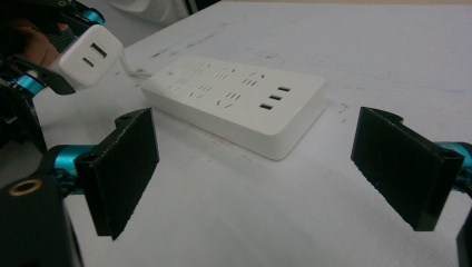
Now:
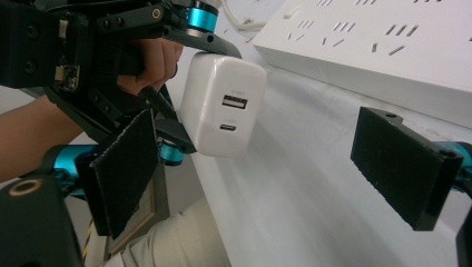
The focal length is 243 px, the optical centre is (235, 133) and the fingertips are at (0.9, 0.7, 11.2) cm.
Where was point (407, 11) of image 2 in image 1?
[238, 87]
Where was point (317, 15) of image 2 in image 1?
[191, 77]
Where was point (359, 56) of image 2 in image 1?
[209, 106]
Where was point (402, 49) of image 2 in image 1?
[231, 106]
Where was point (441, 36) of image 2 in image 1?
[249, 102]
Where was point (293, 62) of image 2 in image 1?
[169, 106]
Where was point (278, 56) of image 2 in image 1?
[159, 99]
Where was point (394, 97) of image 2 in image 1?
[228, 135]
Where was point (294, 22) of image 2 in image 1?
[174, 78]
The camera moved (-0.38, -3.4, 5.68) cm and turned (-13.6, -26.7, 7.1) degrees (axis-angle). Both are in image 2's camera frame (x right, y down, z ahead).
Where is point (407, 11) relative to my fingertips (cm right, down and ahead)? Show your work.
Match in image 1: (238, 87)
Lens distortion: small
Corrected for the turn = (238, 87) rotated by (13.6, 26.7, -7.1) degrees = (355, 4)
Disparity in x = 355 - 407 = -52 px
Pixels from centre = 355 - 235 = 120 px
Depth = (focal length * move right - pixels from centre * move ahead) / disparity = (243 * (-0.38) - 120 * 5.68) / (-52) = (-92.34 - 681.6) / (-52) = -773.94 / (-52) = 14.9 cm
Right of the camera ≈ 10.7 cm
Down from the camera ≈ -7.5 cm
Offset = (right, down, depth) - fingertips = (10.7, -7.5, 14.9) - (0.9, 0.7, 11.2) = (9.8, -8.2, 3.7) cm
Between the fingers? no
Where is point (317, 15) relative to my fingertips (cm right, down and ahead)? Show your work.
Match in image 1: (191, 77)
Lens distortion: small, but the parallax is too slight for a reliable depth
Depth ≈ 20.3 cm
Right of the camera ≈ 6.9 cm
Down from the camera ≈ -10.0 cm
Offset = (right, down, depth) - fingertips = (6.9, -10.0, 20.3) - (0.9, 0.7, 11.2) = (6.0, -10.7, 9.1) cm
Between the fingers? no
